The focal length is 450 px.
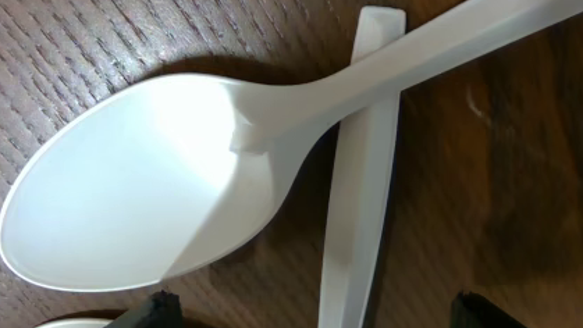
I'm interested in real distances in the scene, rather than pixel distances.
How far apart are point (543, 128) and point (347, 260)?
5.0 centimetres

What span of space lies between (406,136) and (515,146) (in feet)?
0.071

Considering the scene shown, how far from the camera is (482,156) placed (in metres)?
0.089

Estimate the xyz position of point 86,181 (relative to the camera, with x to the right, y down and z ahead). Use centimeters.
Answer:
(-3.9, 0.3, 8.9)

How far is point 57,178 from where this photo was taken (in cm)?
8.9

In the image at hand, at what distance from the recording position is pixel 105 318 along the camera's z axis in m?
0.121

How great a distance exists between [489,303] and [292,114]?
51 mm

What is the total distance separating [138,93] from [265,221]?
0.035m

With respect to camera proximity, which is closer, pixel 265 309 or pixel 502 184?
pixel 502 184

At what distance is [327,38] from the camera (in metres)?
0.083

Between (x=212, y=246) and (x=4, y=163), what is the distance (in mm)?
51

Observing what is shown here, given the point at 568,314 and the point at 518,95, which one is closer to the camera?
the point at 518,95

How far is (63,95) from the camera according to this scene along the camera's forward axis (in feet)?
0.308

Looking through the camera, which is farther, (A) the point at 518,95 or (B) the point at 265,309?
(B) the point at 265,309

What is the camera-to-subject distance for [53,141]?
89 millimetres

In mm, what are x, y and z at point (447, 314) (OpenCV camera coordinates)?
(38, 37, 108)

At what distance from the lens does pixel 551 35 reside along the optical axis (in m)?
0.078

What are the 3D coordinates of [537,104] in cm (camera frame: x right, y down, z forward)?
(4.7, -1.1, 8.4)

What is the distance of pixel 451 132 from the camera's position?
0.088 metres

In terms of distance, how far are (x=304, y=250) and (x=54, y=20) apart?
70 millimetres

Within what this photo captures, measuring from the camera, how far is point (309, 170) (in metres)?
0.095
